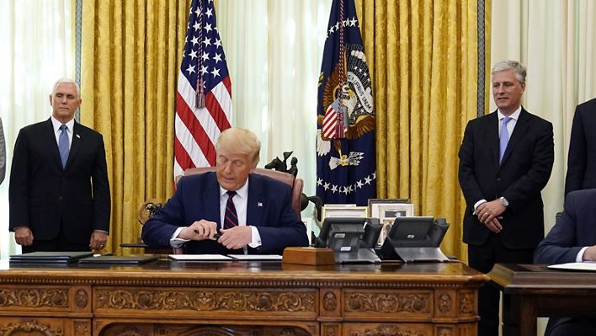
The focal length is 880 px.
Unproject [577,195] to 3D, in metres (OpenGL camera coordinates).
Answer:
(1.24, -0.13, -3.99)

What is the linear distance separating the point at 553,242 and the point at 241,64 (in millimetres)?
3471

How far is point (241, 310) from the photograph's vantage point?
3.10 metres

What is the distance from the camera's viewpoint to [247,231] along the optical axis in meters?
3.88

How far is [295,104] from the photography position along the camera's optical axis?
681 cm

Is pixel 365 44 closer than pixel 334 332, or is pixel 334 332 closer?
pixel 334 332

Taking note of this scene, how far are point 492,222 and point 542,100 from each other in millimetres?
1500

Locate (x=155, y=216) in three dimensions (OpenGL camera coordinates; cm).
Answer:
(-69, -23, -425)

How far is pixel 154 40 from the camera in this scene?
6666 millimetres

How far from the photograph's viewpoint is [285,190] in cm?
424

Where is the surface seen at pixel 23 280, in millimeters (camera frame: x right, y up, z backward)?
(-998, -407, -3154)

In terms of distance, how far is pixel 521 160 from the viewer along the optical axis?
17.9ft

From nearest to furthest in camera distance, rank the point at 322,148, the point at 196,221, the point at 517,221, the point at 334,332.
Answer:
the point at 334,332 → the point at 196,221 → the point at 517,221 → the point at 322,148

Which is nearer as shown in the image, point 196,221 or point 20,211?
point 196,221

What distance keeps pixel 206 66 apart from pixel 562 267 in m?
3.63

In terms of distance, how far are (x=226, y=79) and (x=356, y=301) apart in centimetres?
368

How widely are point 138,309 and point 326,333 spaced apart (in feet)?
2.22

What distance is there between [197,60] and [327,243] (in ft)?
10.6

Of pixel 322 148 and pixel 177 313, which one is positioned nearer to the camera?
pixel 177 313

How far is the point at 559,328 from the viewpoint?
12.2 feet

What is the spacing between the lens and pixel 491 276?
3515 millimetres

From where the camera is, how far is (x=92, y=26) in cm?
663

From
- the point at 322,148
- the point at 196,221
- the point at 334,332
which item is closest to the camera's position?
the point at 334,332
